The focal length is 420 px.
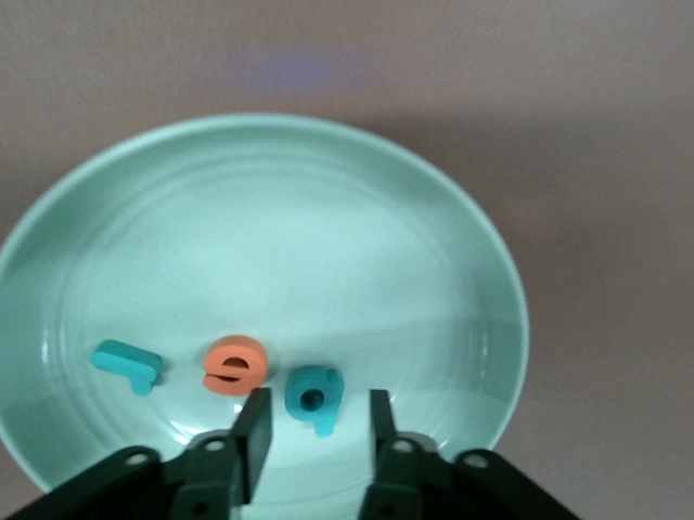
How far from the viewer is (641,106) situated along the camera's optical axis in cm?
16.0

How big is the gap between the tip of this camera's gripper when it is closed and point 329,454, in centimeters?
5.1

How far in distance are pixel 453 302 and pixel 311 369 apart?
6.6 centimetres

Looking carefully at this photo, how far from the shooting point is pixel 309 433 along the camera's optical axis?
7.72 inches

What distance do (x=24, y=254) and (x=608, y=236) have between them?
219mm

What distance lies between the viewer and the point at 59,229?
132 mm

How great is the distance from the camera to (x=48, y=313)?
5.88 inches

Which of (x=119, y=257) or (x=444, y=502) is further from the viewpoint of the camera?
(x=119, y=257)

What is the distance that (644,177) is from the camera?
0.562ft

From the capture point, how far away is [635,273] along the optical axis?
0.619 feet

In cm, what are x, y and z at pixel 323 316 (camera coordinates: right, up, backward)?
(-1.1, -2.3, -17.3)

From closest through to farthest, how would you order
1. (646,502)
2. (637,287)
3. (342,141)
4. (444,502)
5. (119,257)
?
(444,502)
(342,141)
(119,257)
(637,287)
(646,502)

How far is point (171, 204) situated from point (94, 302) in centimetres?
5.0

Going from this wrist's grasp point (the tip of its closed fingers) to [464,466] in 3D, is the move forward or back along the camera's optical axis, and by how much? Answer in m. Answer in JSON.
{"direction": "back", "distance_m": 0.057}

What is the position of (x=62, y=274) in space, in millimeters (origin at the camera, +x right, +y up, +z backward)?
(-100, -5, -145)

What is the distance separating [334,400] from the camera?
180 millimetres

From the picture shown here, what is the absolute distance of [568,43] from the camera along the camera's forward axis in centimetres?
14.8

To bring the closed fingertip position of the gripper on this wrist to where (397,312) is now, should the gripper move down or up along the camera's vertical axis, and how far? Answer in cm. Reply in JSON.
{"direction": "up", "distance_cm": 3.8}

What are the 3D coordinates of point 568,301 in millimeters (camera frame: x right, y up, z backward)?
(100, -18, -190)

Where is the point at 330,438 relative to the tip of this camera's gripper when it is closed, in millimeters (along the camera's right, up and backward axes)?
(2, -24, -35)

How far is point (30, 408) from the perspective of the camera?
0.511 feet

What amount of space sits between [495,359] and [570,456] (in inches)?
4.14

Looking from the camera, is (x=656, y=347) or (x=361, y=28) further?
(x=656, y=347)

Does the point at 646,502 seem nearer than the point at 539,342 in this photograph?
No

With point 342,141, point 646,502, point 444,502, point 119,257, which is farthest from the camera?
point 646,502

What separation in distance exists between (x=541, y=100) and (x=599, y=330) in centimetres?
11.4
